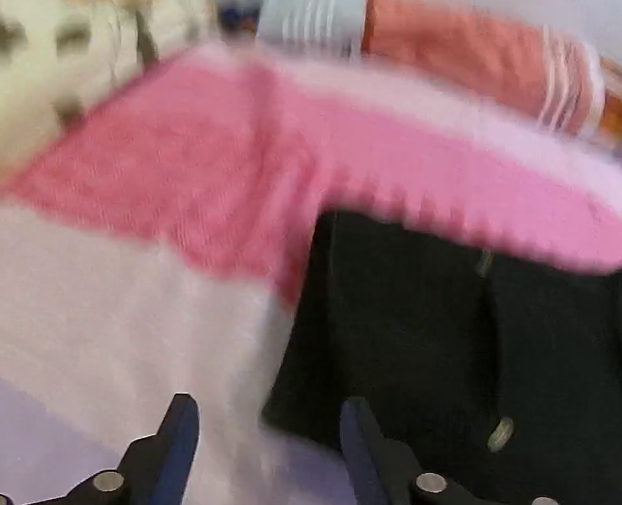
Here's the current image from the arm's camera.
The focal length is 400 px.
farther one between the pink-and-lilac bedspread at pixel (57, 316) and pixel (71, 415)	The pink-and-lilac bedspread at pixel (57, 316).
camera-to-pixel (0, 15) distance	11.4 in.
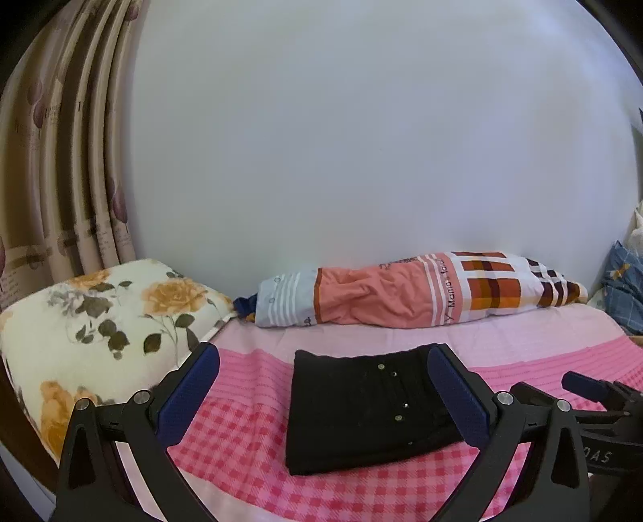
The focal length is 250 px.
farther one between the black pants at pixel (362, 410) and pixel (389, 98)	Pixel (389, 98).
camera-to-pink checked bed sheet at pixel (249, 438) distance	11.6 in.
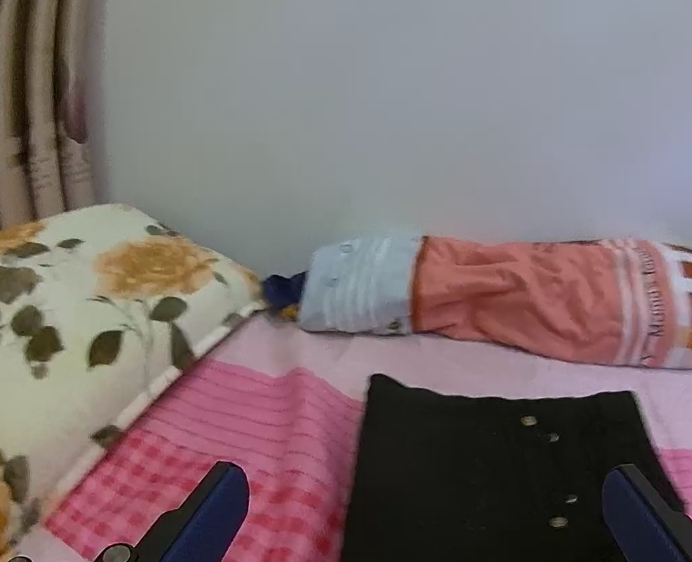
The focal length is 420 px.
farther one between pixel (404, 393) and pixel (677, 157)	Pixel (677, 157).
camera-to-pixel (142, 36) distance	26.1 in.
